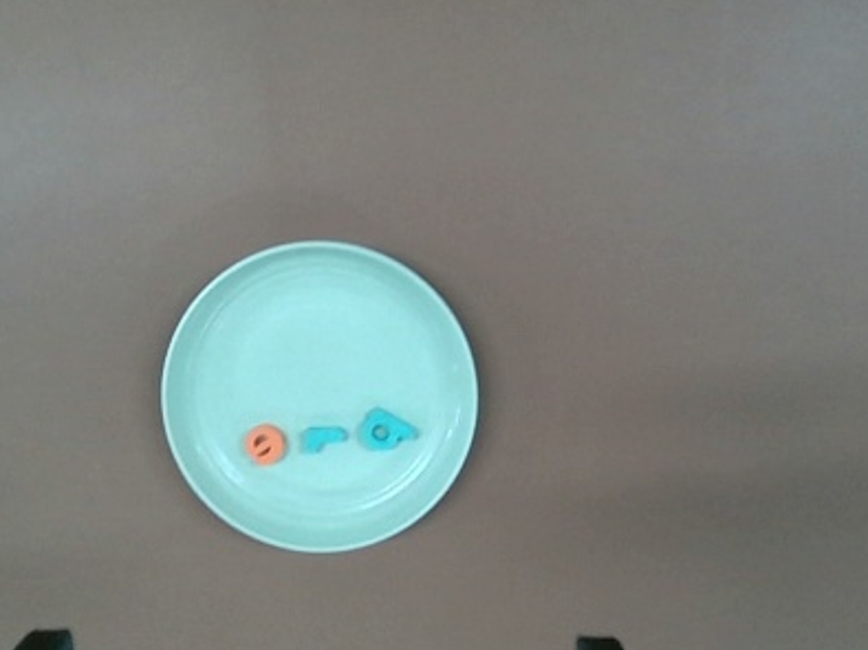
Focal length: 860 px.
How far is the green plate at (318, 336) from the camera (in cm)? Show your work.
Actual size ~ 19.8 cm
Edges: (161, 397), (476, 397)
Size in pixels = 476 - 161 = 315 px
Depth = focal length * actual size / size in pixels = 860 * 19.8 / 315 = 54.1 cm
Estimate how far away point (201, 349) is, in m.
0.54
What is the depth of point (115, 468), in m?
0.57
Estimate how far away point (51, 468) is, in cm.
57.0
